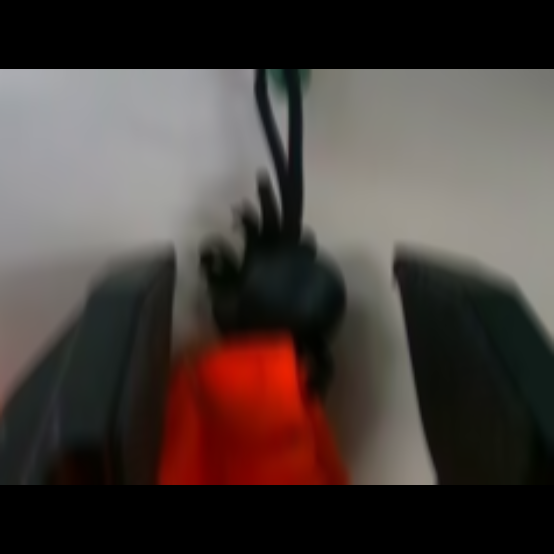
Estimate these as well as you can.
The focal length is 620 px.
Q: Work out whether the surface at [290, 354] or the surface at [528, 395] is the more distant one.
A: surface at [290, 354]
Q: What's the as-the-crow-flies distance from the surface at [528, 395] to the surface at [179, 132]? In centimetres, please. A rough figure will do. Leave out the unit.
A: 8
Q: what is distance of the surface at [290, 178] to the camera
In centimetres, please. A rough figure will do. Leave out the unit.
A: 11
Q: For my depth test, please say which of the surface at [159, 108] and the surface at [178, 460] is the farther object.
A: surface at [159, 108]
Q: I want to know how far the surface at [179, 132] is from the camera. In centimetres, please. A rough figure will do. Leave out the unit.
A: 12
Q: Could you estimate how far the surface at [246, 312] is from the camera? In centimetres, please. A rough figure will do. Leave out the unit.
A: 10
